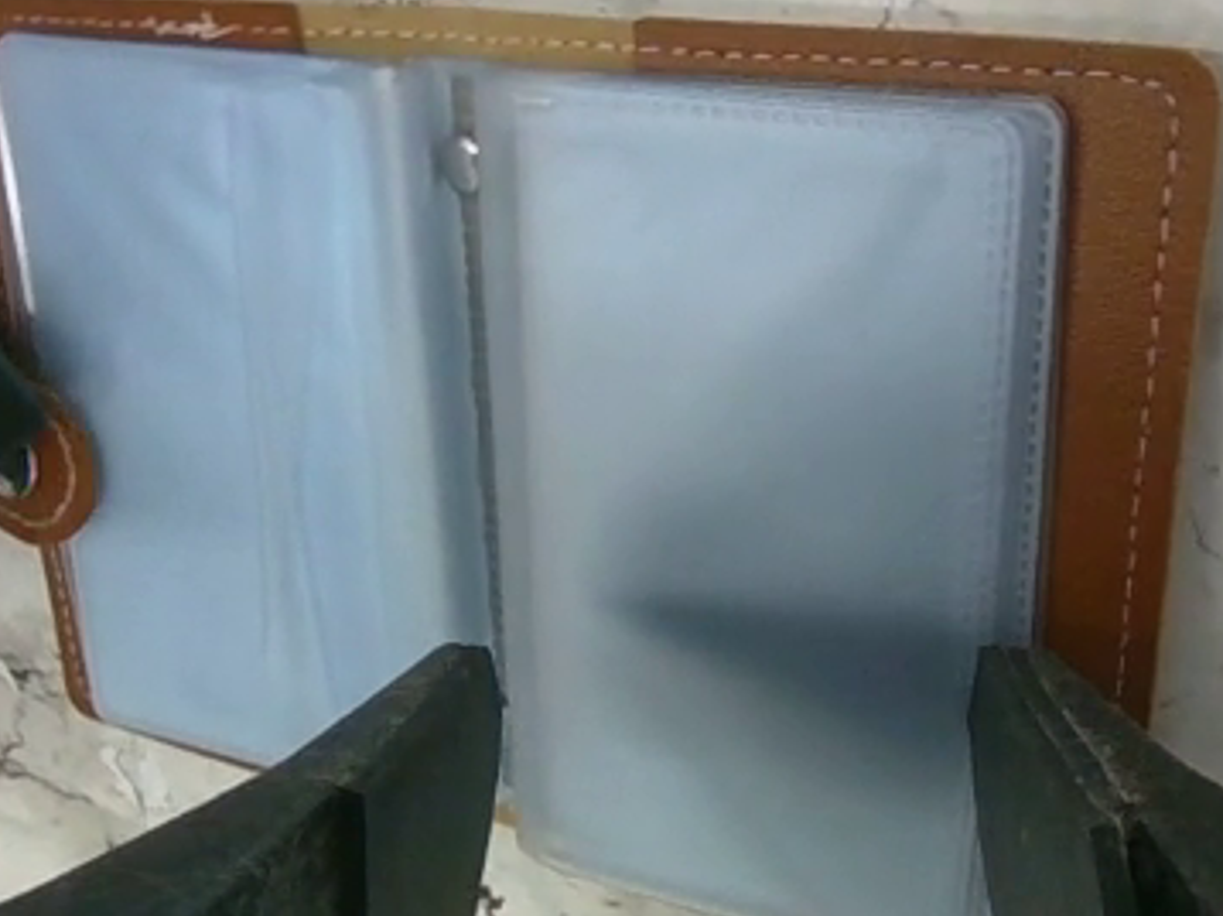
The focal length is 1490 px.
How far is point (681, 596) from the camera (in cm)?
16.6
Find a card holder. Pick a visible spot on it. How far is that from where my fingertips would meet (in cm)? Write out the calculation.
Where the fingertips would meet: pixel (738, 678), depth ≈ 14.9 cm
Card holder: pixel (609, 350), depth ≈ 15.9 cm
Forward = object depth - fingertip depth = 15.9 - 14.9 = 1.0 cm
Right of the fingertips ≈ -1.4 cm
Down from the fingertips ≈ -3.4 cm
Total distance = sqrt(forward^2 + right^2 + down^2) = sqrt(1.0^2 + (-1.4)^2 + (-3.4)^2) = 3.8 cm
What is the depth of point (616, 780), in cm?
18.0
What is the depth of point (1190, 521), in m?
0.147
